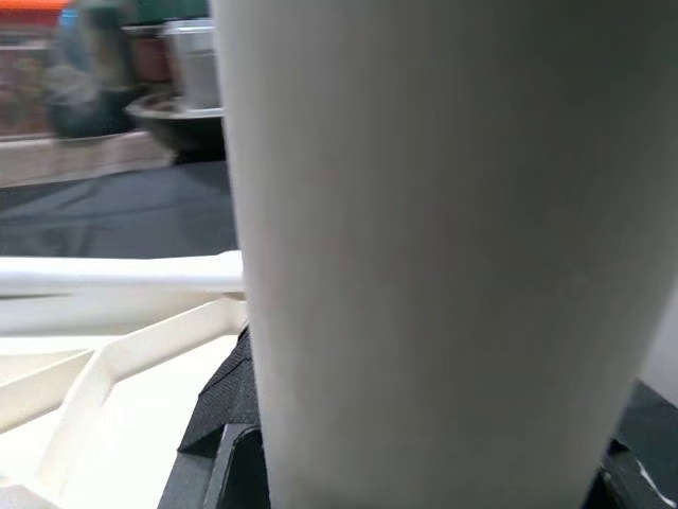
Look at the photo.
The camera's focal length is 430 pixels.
depth from camera for the spot at pixel (267, 127)
(1) 3.0 cm
(2) 4.7 cm
-> 2
depth from camera for the leg at (424, 255)
(1) 0.5 cm
(2) 2.1 cm
(3) 4.5 cm
(4) 1.0 cm
-> 3
depth from camera for the spot at pixel (470, 403)
(1) 8.3 cm
(2) 5.2 cm
(3) 13.3 cm
-> 2
depth from camera for the spot at pixel (124, 360)
(1) 14.5 cm
(2) 39.7 cm
(3) 24.0 cm
-> 3
depth from camera for the spot at pixel (388, 188)
(1) 4.3 cm
(2) 17.4 cm
(3) 8.6 cm
(4) 34.9 cm
-> 1
depth from camera for the spot at pixel (357, 406)
(1) 5.5 cm
(2) 2.6 cm
-> 1
is the camera less than 3 cm away from the spot at pixel (392, 391)
(1) No
(2) Yes
-> 1
How far is the spot at pixel (476, 208) from where the picture was taken?
(1) 4.3 cm
(2) 2.3 cm
(3) 7.8 cm
-> 1
